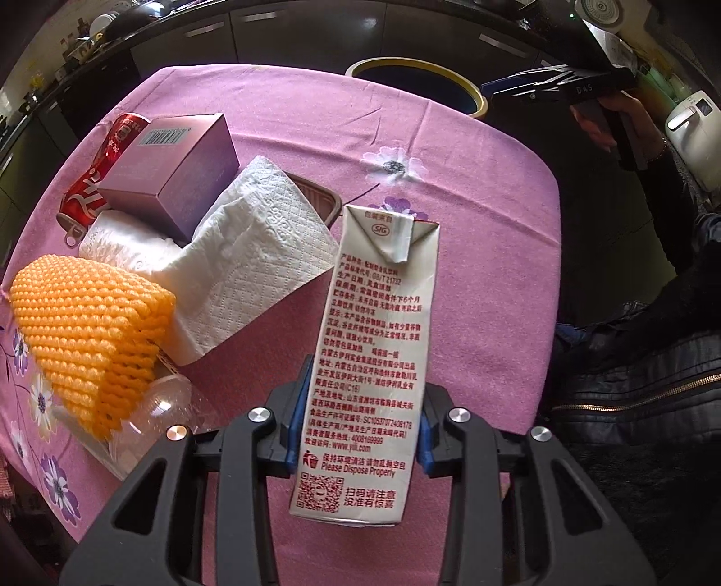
- What's the minimum gripper opening that fits around the red-and-white box at x=364, y=405 in centimetres? Round it. Answer in a sentence.
- The width across the red-and-white box at x=364, y=405 works out to 3 centimetres.
- In terms of depth, which comes first from the camera: the red-and-white box at x=364, y=405 or the round trash bin at x=434, y=82? Answer in a sentence.
- Weighing the red-and-white box at x=364, y=405 against the round trash bin at x=434, y=82 for camera distance, the nearer is the red-and-white box.
